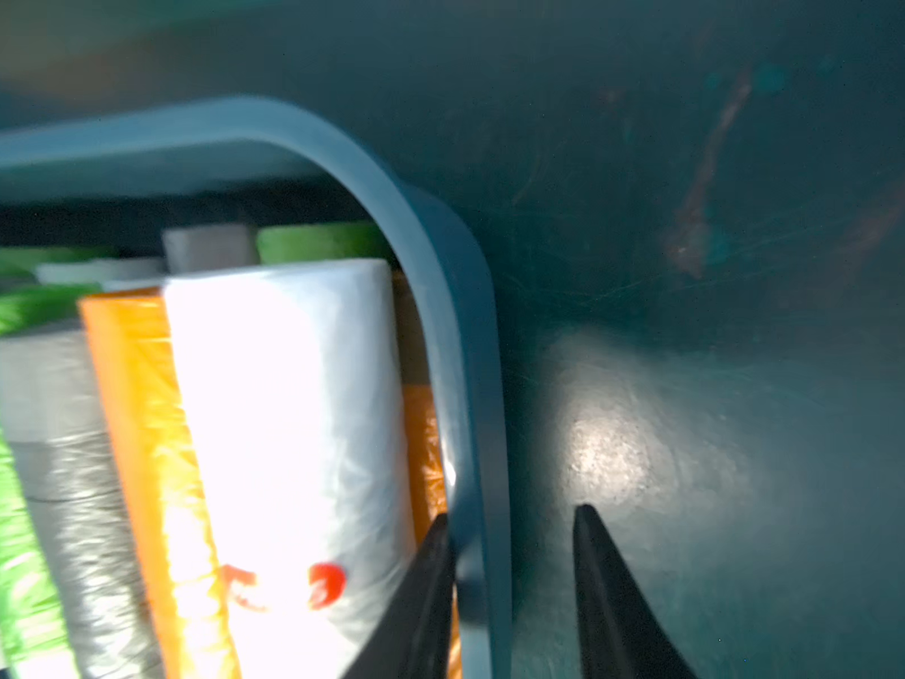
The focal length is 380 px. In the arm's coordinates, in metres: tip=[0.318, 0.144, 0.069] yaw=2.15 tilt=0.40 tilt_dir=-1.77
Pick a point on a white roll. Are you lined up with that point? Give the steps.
White roll: at (282, 335)
Going straight down, the gripper lands at: (517, 544)
Error right in the picture ≈ -0.043 m
Error up in the picture ≈ 0.051 m
Picture right, in the arm's axes = (cos(yaw), sin(yaw)) = (cos(2.15), sin(2.15)) = (-0.547, 0.837)
Picture up, in the arm's axes = (-sin(yaw), cos(yaw)) = (-0.837, -0.547)
Move = error right × picture right + error up × picture up = -0.043 × (-0.547, 0.837) + 0.051 × (-0.837, -0.547) = (-0.019, -0.064) m
Goal = tip + move = (0.318, 0.144) + (-0.019, -0.064) = (0.299, 0.080) m
Distance to move = √((-0.019)² + (-0.064)²) = 0.067 m
Lined up (within 0.02 m)? 0.067 ≥ 0.02, so no
